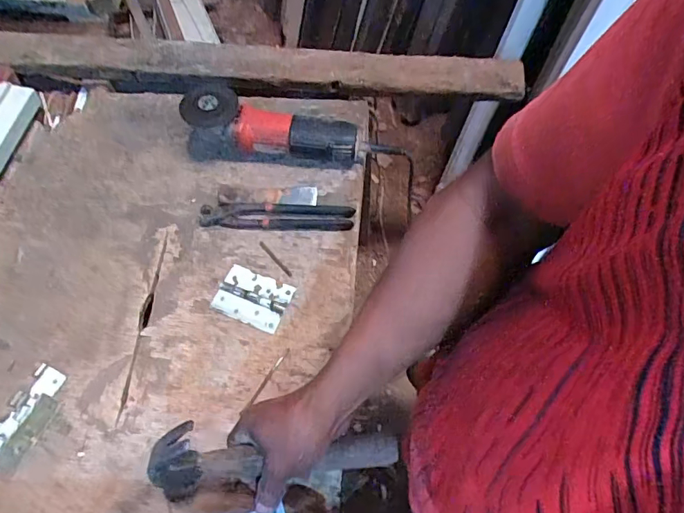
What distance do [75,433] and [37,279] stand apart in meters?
0.229

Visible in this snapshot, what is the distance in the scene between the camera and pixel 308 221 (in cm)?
69.0

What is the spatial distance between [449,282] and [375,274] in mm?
902

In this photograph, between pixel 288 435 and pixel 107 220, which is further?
pixel 107 220

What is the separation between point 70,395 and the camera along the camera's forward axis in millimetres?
596

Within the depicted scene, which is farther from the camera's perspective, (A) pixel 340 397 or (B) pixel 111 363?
(B) pixel 111 363

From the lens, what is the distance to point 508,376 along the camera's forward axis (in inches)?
12.22

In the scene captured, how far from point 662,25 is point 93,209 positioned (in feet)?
2.350

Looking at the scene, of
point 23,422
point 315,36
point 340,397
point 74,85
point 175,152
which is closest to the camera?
point 340,397

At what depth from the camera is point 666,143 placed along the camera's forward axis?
0.665 ft

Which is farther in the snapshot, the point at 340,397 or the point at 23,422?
the point at 23,422

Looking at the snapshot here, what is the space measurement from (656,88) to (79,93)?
0.924m

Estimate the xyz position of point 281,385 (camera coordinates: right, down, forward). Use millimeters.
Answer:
(-75, 160, 596)

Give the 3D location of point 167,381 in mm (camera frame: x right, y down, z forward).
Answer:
(-218, 157, 602)

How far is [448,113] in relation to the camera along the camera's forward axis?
1367mm

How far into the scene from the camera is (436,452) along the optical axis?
1.257 ft

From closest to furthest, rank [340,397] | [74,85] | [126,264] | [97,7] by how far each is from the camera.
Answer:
[340,397] → [126,264] → [74,85] → [97,7]

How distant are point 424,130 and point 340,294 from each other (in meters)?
0.909

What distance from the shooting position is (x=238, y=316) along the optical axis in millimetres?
639

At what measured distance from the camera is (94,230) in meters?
0.704

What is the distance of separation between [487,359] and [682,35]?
22.1cm

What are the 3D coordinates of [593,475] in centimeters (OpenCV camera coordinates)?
(11.1, 9.7, 21.2)

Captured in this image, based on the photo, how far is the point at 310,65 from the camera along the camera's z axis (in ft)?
2.597
